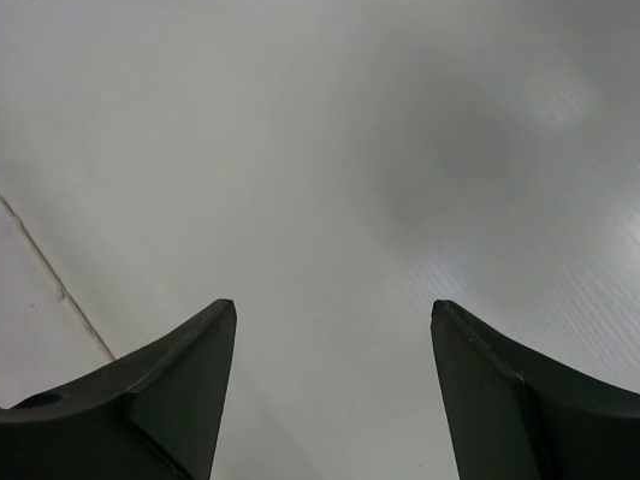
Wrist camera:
Of the surface at (x=616, y=268) and the surface at (x=247, y=280), the more remote from the camera is the surface at (x=247, y=280).
The depth at the surface at (x=117, y=425) is 7 centimeters.
As the crow flies, the surface at (x=42, y=235) to the surface at (x=247, y=280) is 26 centimeters.
